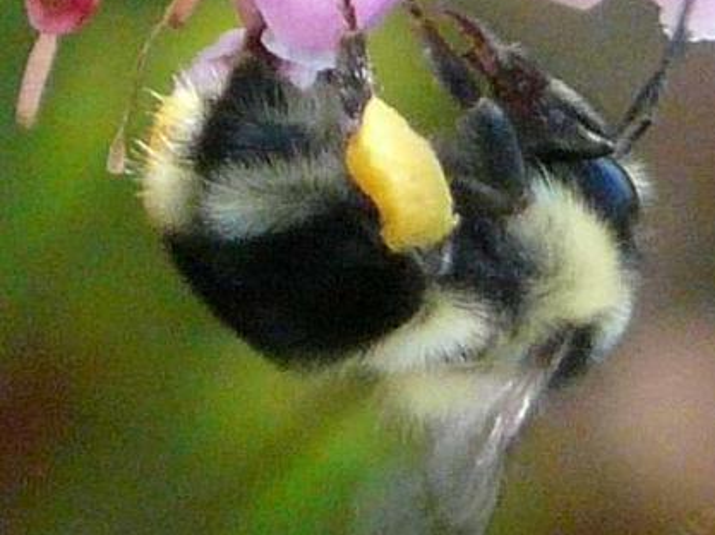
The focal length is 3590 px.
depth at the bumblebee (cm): 8.6
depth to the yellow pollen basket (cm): 8.2
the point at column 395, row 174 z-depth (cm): 8.2
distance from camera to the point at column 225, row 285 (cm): 8.7
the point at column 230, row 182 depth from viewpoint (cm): 8.5
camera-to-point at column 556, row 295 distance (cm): 8.9
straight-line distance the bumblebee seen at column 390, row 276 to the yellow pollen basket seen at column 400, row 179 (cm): 0.5
